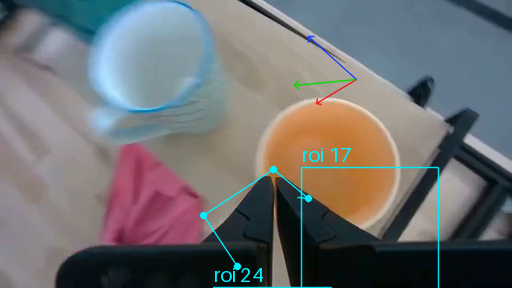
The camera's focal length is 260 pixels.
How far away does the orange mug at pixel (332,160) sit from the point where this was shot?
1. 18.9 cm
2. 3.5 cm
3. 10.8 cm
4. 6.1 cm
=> 1. 18.9 cm
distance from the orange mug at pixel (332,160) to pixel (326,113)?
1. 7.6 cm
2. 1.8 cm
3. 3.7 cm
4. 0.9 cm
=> 3. 3.7 cm
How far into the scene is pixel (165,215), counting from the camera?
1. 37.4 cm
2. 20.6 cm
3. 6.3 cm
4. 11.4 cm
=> 1. 37.4 cm
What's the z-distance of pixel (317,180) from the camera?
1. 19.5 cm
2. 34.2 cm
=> 1. 19.5 cm
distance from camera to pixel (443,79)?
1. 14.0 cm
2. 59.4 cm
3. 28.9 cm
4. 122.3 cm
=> 4. 122.3 cm
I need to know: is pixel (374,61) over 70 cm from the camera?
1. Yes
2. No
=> 1. Yes
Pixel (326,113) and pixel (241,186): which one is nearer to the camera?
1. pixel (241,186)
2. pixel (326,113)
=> 2. pixel (326,113)
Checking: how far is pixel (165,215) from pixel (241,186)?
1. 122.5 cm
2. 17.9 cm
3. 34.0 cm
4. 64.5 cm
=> 2. 17.9 cm
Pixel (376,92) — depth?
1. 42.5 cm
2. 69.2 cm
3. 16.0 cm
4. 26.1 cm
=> 4. 26.1 cm
